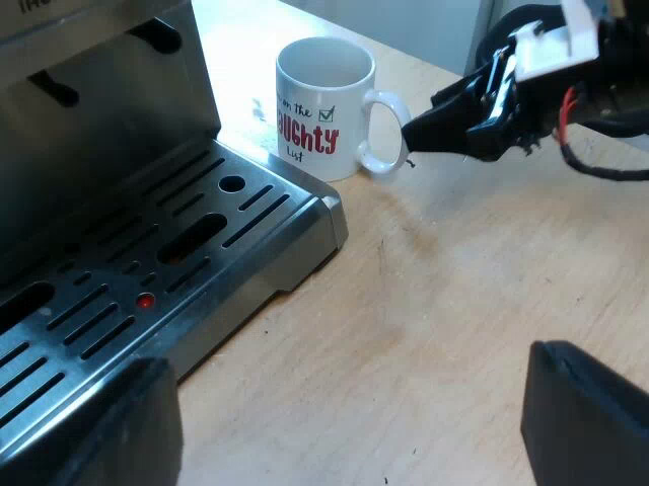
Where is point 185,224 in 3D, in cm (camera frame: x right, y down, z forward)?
(-9.9, -2.3, 41.2)

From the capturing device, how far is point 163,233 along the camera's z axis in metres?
0.406

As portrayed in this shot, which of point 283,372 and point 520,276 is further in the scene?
point 520,276

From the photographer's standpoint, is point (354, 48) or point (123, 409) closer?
point (123, 409)

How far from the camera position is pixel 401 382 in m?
0.404

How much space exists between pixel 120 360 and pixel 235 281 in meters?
0.084

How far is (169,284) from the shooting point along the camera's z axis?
0.377 m

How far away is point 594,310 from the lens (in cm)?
45.4

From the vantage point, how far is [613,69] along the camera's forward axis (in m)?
0.356

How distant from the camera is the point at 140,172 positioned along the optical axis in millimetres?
440

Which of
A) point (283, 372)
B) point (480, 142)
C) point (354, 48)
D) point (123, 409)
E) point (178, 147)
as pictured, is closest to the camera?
point (123, 409)

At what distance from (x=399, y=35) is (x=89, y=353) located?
1218 mm

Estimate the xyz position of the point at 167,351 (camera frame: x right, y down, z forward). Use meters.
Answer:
(-0.095, 0.054, 0.354)

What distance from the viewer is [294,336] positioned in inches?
16.68

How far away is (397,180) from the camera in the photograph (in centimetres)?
54.2

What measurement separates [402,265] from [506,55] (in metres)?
0.166

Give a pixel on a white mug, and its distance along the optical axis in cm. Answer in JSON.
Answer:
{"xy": [325, 101], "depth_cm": 47.1}

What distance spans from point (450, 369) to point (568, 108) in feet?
0.596
